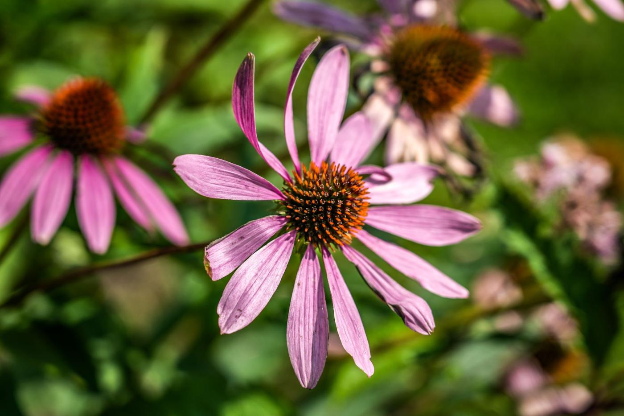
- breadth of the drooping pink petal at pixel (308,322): 11 millimeters
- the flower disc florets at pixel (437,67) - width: 34 millimeters
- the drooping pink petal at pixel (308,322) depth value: 235 millimeters
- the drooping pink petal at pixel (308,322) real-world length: 38 millimeters
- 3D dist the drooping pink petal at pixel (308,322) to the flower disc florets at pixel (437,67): 114 millimeters
